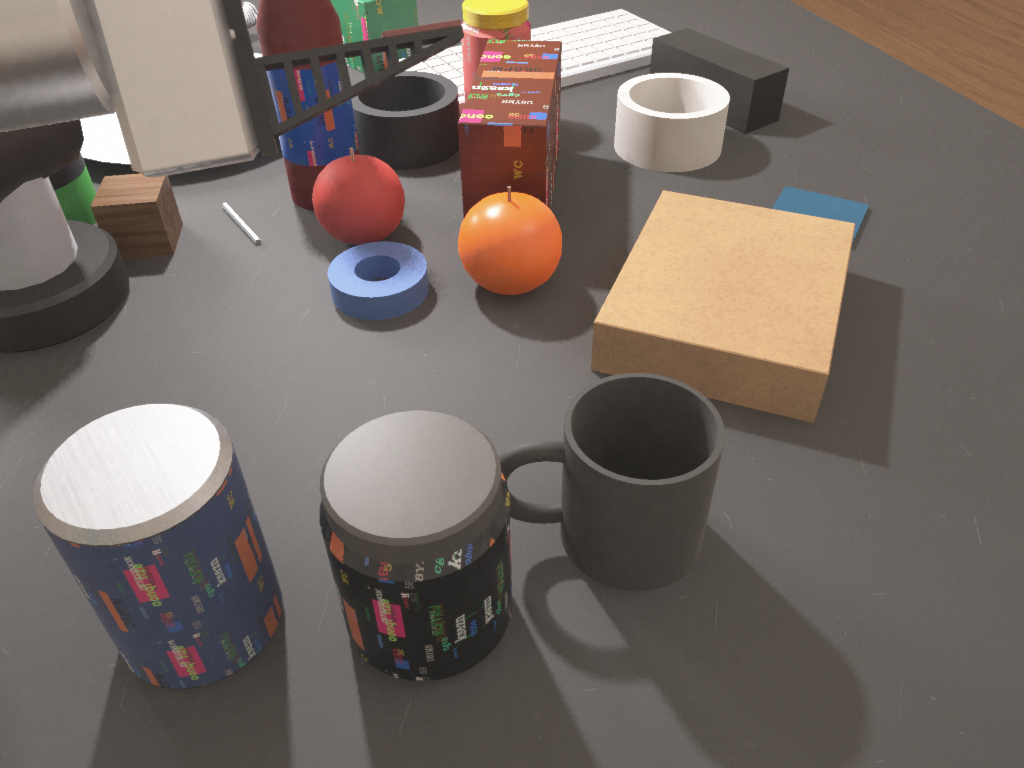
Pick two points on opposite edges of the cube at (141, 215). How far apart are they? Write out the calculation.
True size ≈ 5.8 cm
Endpoints: (95, 219), (178, 212)
Size in the image = √((178 − 95)² + (219 − 212)²) = 83 px
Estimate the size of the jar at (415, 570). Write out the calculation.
True size ≈ 11.7 cm
Endpoints: (411, 411), (419, 680)
Size in the image = √((419 − 411)² + (680 − 411)²) = 269 px
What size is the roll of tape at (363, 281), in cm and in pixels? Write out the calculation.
True size ≈ 6.7 cm
Endpoints: (329, 281), (427, 281)
Size in the image = 427 − 329 = 98 px
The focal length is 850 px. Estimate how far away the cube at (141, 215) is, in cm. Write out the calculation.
Depth = focal length × true size ÷ size in the image = 850 × 5.8 ÷ 83 = 59.4 cm
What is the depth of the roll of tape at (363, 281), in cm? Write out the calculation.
Depth = focal length × true size ÷ size in the image = 850 × 6.7 ÷ 98 = 58.1 cm
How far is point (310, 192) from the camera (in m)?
0.67
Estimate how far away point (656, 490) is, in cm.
36.1
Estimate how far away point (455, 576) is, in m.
0.33
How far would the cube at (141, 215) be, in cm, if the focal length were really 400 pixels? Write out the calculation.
Depth = focal length × true size ÷ size in the image = 400 × 5.8 ÷ 83 = 28.0 cm
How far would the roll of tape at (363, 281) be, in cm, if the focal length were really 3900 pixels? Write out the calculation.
Depth = focal length × true size ÷ size in the image = 3900 × 6.7 ÷ 98 = 266.6 cm
